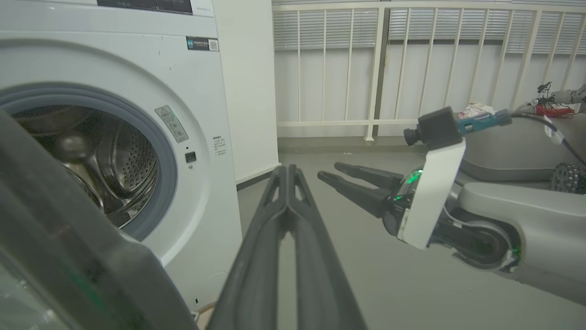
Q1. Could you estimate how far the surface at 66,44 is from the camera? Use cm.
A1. It's 31 centimeters away.

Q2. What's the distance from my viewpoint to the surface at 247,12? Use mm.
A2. The depth is 1090 millimeters.

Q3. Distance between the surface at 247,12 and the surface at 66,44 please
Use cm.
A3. About 97 centimeters apart.

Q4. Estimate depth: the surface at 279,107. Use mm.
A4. Approximately 1511 millimeters.

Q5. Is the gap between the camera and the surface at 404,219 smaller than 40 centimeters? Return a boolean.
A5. True

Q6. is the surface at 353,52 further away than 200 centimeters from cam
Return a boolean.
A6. False

